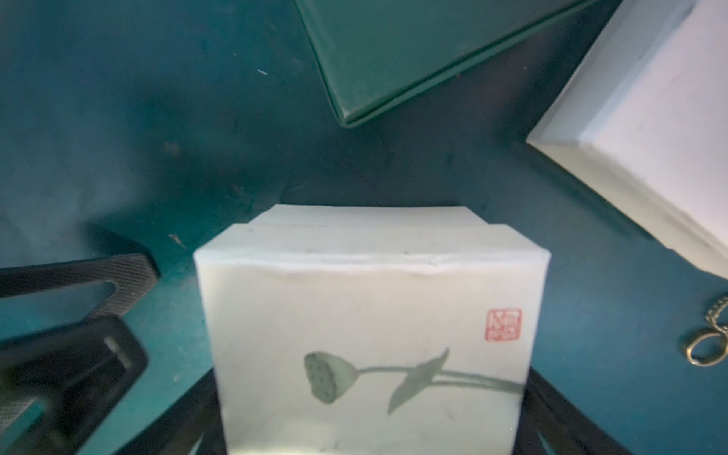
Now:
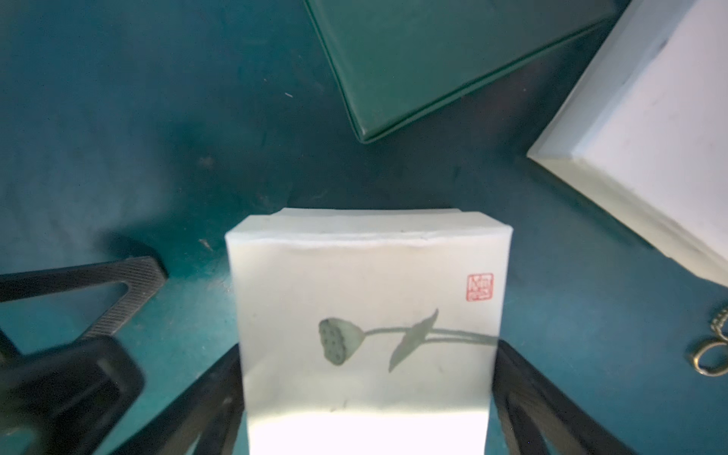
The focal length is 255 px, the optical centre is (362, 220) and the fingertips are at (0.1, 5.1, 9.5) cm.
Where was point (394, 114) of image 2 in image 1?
[380, 93]
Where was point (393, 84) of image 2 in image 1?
[376, 57]
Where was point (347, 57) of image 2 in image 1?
[320, 23]
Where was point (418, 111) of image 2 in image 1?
[406, 90]
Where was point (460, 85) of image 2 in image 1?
[454, 59]
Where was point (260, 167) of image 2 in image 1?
[233, 155]
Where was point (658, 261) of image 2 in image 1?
[657, 253]
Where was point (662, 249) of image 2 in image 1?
[664, 240]
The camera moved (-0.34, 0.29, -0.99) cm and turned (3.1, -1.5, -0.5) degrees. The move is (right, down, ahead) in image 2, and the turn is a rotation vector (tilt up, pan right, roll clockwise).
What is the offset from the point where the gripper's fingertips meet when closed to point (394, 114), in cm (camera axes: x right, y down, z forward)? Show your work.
Match in image 1: (380, 93)
Lens distortion: small
Corrected for the turn = (380, 93) rotated by (-3.1, 1.5, 0.5) degrees = (387, 110)
Shift in x = 387 - 394 = -7 px, too small to triangulate
Depth: about 8.4 cm
Right of the camera: about 1.0 cm
Down from the camera: about -3.2 cm
From the fingertips = (right, down, depth) - fingertips = (1.0, -3.2, 8.4) - (0.1, 5.1, 9.5) = (0.9, -8.3, -1.1) cm
Between the fingers? no
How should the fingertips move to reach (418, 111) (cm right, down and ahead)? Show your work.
Match in image 1: (406, 90)
Lens distortion: small
Corrected for the turn = (406, 90) rotated by (-3.1, 1.5, 0.5) degrees = (413, 107)
Shift in x = 413 - 418 = -5 px, too small to triangulate
Depth: about 8.4 cm
Right of the camera: about 1.8 cm
Down from the camera: about -3.3 cm
From the fingertips = (right, down, depth) - fingertips = (1.8, -3.3, 8.4) - (0.1, 5.1, 9.5) = (1.7, -8.4, -1.1) cm
Between the fingers? no
